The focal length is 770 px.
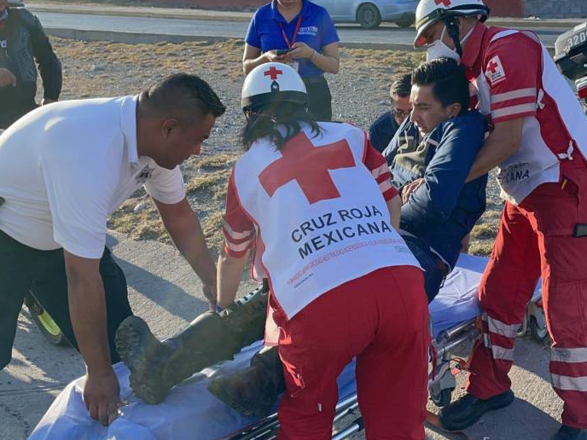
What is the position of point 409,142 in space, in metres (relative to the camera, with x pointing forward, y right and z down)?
(3.82, 0.58, -0.39)

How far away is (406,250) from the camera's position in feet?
8.23

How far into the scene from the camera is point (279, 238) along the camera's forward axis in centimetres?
247

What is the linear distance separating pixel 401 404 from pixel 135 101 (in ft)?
4.48

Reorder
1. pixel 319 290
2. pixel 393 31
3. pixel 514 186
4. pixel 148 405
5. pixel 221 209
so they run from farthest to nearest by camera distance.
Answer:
pixel 393 31
pixel 221 209
pixel 514 186
pixel 148 405
pixel 319 290

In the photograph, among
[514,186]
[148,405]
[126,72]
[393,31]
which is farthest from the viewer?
[393,31]

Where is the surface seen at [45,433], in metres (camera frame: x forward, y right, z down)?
(2.76, -0.84, 0.73)

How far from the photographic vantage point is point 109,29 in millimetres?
19578

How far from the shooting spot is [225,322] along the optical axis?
10.4 ft

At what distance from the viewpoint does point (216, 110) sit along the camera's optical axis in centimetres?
272

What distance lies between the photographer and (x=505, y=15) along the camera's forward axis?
990 inches

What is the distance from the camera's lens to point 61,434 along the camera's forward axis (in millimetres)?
2747

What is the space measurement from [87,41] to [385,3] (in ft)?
24.8

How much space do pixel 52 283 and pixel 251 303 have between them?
0.81 metres

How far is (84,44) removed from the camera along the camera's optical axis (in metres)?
16.4

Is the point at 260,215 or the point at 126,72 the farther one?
the point at 126,72

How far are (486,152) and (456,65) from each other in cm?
42

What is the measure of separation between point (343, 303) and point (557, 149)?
140 cm

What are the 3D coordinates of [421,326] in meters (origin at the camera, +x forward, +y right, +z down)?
(2.43, 0.41, 0.34)

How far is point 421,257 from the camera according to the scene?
3205 millimetres

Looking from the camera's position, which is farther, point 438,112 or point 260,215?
point 438,112

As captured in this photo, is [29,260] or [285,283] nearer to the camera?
[285,283]

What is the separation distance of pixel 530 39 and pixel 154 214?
13.1 feet
